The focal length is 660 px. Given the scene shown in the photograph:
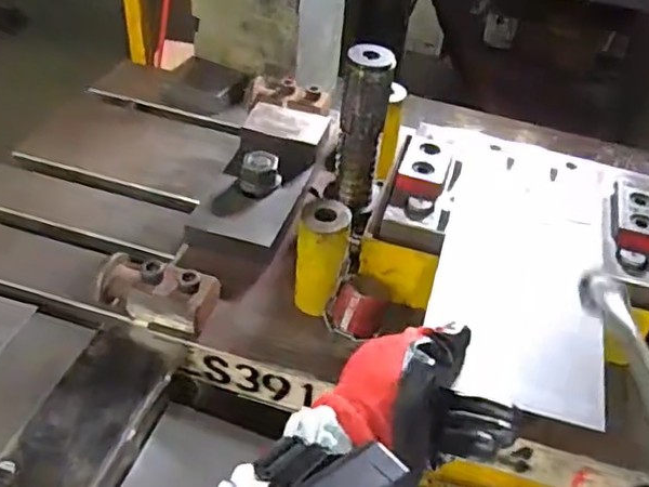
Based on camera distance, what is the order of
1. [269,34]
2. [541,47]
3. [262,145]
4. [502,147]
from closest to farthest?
[502,147], [262,145], [269,34], [541,47]

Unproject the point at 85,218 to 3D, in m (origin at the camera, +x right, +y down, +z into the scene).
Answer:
(-0.307, -0.033, 0.872)

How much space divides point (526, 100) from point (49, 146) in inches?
80.38

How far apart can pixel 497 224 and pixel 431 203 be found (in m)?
0.056

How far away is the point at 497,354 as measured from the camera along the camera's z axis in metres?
0.432

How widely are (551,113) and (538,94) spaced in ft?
0.287

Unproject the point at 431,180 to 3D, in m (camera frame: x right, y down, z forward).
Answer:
(0.088, -0.052, 0.546)

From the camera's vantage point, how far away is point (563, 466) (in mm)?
494

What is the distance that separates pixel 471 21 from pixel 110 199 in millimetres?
1873

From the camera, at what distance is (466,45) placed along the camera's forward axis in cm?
247.6

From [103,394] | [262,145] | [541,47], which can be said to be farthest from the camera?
[541,47]

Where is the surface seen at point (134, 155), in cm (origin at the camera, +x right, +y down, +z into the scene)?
(-28.1, -13.1, 99.9)

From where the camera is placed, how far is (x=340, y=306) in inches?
20.90

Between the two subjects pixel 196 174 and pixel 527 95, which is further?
pixel 527 95

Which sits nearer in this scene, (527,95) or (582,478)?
(582,478)

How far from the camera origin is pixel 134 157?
0.999m

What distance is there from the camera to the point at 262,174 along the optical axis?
2.055 ft

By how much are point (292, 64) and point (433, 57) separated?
1.573 m

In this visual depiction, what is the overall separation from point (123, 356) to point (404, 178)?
0.257m

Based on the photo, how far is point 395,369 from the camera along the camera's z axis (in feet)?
1.218

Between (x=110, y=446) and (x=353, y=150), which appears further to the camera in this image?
(x=353, y=150)

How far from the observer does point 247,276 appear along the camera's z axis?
1.914 feet

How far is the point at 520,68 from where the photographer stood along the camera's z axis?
2.524 m
